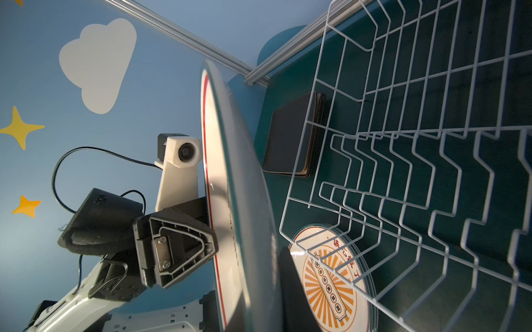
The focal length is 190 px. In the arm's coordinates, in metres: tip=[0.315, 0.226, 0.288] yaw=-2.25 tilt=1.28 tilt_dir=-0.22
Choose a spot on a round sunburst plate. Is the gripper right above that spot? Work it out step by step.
Round sunburst plate: pixel (342, 310)
Where the gripper would land: (454, 267)
Offset right in the image ≈ -0.171 m
Offset up in the image ≈ -0.052 m
Image right, in the arm's axes = (cos(yaw), sin(yaw)) = (cos(-2.25), sin(-2.25)) = (-0.628, -0.778)
Image up, in the arm's axes = (-sin(yaw), cos(yaw)) = (0.778, -0.628)
Move = offset right × image right + offset up × image up = -0.171 × (-0.628, -0.778) + (-0.052) × (0.778, -0.628) = (0.067, 0.166) m
Goal = tip + move = (0.315, 0.226) + (0.067, 0.166) = (0.382, 0.392) m
Distance to move = √(0.067² + 0.166²) = 0.179 m
Lined up (within 0.02 m)? 0.179 ≥ 0.02, so no
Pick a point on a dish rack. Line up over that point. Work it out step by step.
Dish rack: pixel (422, 176)
Where the gripper would land: (454, 267)
Offset right in the image ≈ 0.013 m, after correcting for the viewing angle (in raw pixels, the point is left of the landing spot)
Offset up in the image ≈ 0.107 m
Image right, in the arm's axes = (cos(yaw), sin(yaw)) = (cos(-2.25), sin(-2.25)) = (-0.628, -0.778)
Image up, in the arm's axes = (-sin(yaw), cos(yaw)) = (0.778, -0.628)
Move = offset right × image right + offset up × image up = 0.013 × (-0.628, -0.778) + 0.107 × (0.778, -0.628) = (0.075, -0.077) m
Goal = tip + move = (0.315, 0.226) + (0.075, -0.077) = (0.390, 0.149) m
Distance to move = √(0.075² + (-0.077)²) = 0.107 m
Lined up to begin with (within 0.02 m)? 0.107 ≥ 0.02, so no
